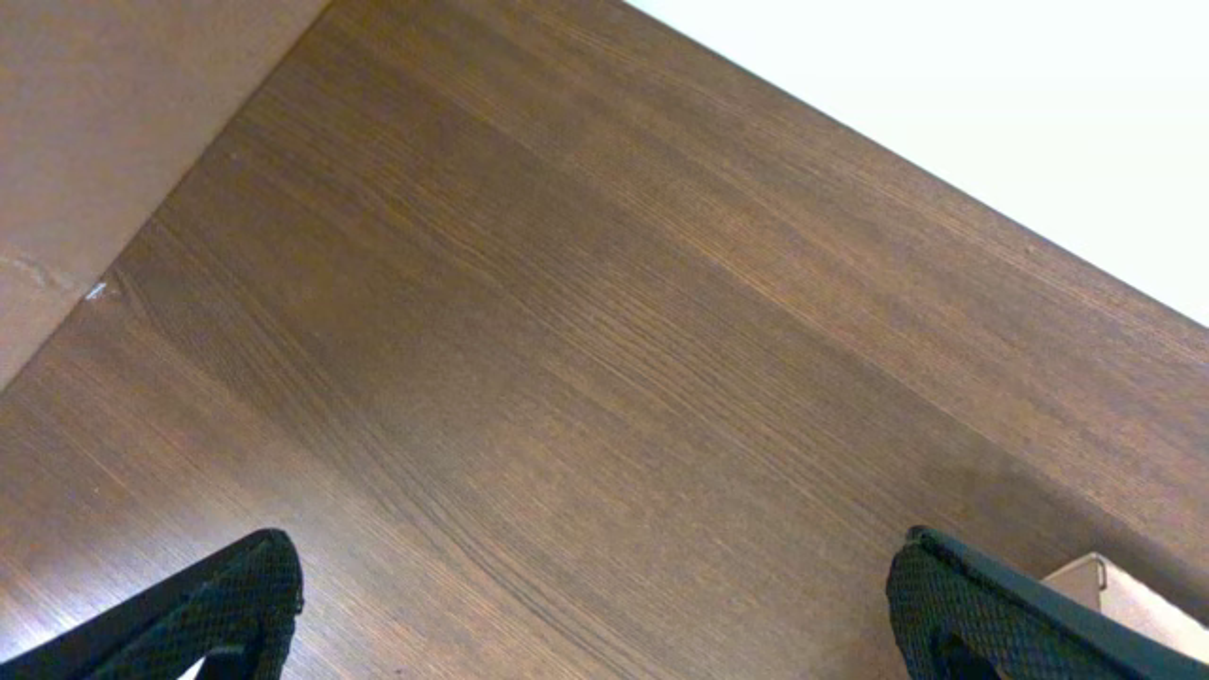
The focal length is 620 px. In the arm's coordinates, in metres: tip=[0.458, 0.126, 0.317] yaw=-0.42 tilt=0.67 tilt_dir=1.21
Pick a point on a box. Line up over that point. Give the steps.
Box: at (1134, 590)
Where the gripper would land: (628, 494)
Offset right in the image: about 0.292 m
Offset up in the image: about -0.051 m
Image right, in the arm's axes = (cos(yaw), sin(yaw)) = (cos(-0.42), sin(-0.42)) = (0.913, -0.408)
Image up, in the arm's axes = (-sin(yaw), cos(yaw)) = (0.408, 0.913)
Move = offset right * image right + offset up * image up = 0.292 * (0.913, -0.408) + (-0.051) * (0.408, 0.913) = (0.246, -0.166) m
New position = tip + move = (0.458, 0.126) + (0.246, -0.166) = (0.704, -0.040) m
Distance to move = sqrt(0.246^2 + (-0.166)^2) = 0.297 m
Lined up already (within 0.02 m)? 0.297 >= 0.02, so no
